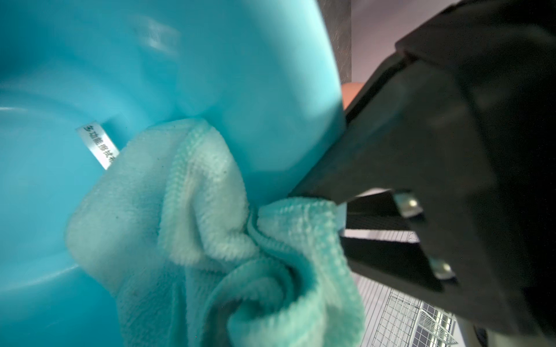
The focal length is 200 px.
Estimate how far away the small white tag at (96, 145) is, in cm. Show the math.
Physical size ≈ 1.5 cm
Endpoints: (90, 150), (108, 137)
Size in pixels = √((108 - 90)² + (150 - 137)²) = 22 px
Distance = focal length × physical size / size in pixels = 200 × 1.5 / 22 = 13.6 cm
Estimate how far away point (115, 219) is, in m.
0.11
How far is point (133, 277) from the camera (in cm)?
10.5
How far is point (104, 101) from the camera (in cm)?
12.4
